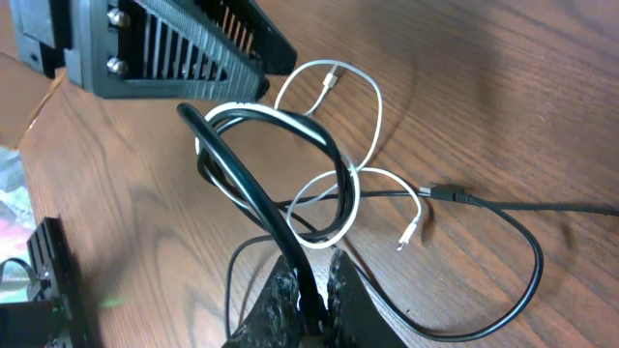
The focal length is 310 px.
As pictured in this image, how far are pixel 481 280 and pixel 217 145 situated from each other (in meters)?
0.23

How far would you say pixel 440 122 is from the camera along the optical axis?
0.28m

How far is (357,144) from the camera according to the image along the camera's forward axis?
31.9 cm

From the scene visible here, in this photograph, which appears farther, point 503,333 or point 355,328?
point 503,333

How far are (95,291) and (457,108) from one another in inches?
21.01

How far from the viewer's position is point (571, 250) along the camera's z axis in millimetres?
216

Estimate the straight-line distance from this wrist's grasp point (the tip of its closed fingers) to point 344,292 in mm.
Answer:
28

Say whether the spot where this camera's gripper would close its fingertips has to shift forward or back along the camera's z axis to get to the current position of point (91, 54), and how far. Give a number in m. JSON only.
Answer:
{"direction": "forward", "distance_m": 0.042}

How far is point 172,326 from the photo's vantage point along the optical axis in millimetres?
368

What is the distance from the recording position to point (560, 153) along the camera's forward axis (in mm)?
235

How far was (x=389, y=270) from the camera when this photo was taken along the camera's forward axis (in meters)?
0.27

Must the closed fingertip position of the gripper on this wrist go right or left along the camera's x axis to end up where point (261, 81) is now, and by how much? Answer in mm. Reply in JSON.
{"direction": "left", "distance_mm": 21}

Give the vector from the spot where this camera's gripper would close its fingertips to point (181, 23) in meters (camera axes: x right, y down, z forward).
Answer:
(-0.053, -0.098, 0.038)

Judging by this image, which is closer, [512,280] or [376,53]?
[512,280]

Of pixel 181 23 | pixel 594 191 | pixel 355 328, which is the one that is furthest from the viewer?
pixel 594 191

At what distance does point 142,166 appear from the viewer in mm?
489

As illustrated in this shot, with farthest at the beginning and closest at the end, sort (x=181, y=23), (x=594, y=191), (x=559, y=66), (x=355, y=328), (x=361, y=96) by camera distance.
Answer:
(x=361, y=96), (x=559, y=66), (x=594, y=191), (x=181, y=23), (x=355, y=328)

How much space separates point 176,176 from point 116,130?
214 mm

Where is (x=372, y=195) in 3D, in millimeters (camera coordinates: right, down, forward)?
(62, 22, 295)

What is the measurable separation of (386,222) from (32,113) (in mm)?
900

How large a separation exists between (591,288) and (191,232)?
1.260 feet

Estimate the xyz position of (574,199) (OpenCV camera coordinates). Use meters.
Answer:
(0.193, 0.020, 0.223)

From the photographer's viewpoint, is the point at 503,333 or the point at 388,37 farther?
the point at 388,37

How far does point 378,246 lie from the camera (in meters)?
0.28

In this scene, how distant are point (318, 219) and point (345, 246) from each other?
4.0cm

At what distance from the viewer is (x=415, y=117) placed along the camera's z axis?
0.977 ft

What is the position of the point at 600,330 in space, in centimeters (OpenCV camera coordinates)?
(18.7, 10.0, 19.8)
